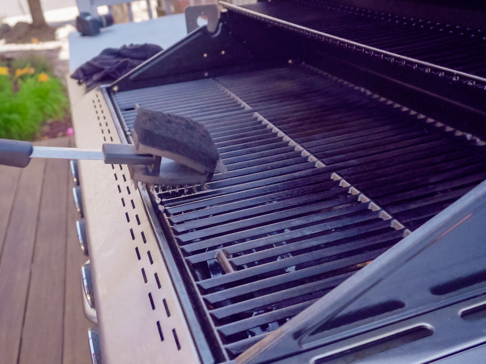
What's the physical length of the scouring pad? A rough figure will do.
Roughly 15 cm

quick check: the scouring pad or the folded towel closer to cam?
The scouring pad

